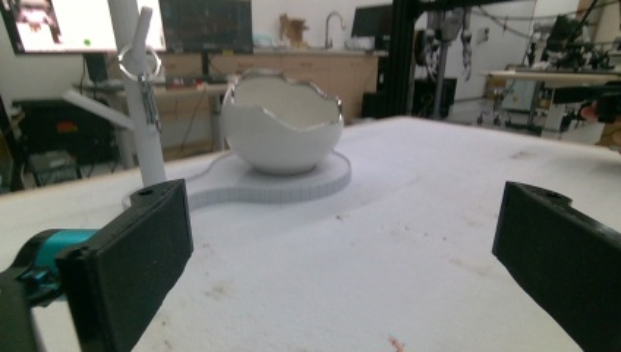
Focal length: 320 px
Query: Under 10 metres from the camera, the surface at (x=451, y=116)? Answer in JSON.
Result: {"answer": true}
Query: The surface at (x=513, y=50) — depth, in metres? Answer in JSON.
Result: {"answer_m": 4.669}
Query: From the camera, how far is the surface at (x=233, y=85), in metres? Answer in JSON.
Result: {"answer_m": 0.339}
